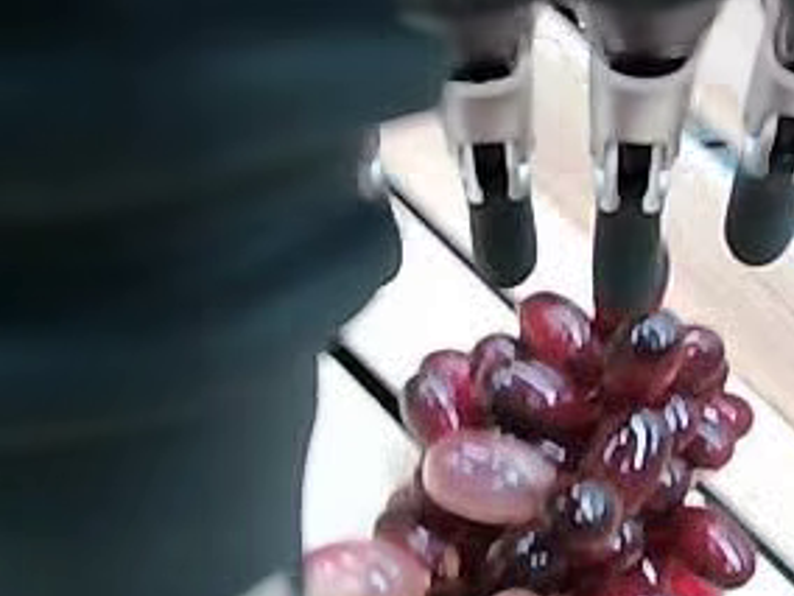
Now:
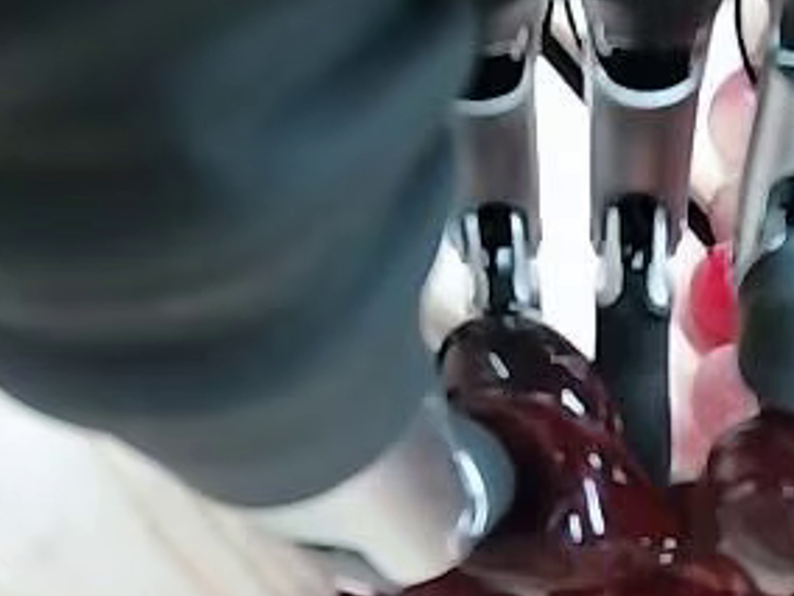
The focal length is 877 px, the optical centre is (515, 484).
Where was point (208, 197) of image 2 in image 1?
on the gripper
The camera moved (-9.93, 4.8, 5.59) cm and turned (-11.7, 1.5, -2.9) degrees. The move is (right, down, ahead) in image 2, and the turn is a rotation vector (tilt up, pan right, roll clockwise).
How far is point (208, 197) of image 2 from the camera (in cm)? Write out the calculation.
Match in image 1: it moves with the camera, so can't triangulate
Estimated depth ≈ 4.9 cm
